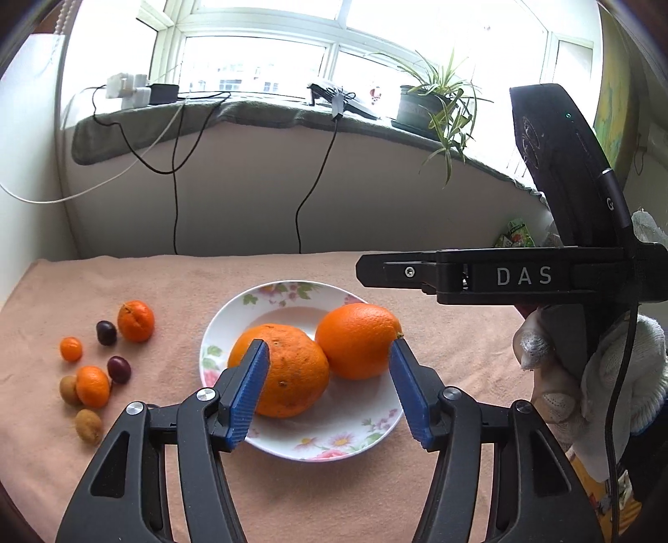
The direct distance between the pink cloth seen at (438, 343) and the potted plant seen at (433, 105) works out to 47.1 cm.
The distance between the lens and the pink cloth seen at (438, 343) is 28.3 cm.
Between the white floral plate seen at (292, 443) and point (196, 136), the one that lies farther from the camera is point (196, 136).
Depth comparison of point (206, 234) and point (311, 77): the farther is point (311, 77).
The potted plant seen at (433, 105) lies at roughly 41.8 cm from the camera.
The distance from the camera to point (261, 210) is 43.6 cm.
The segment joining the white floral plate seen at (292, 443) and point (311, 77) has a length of 128.9 cm.
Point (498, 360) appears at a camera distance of 27.3 cm.
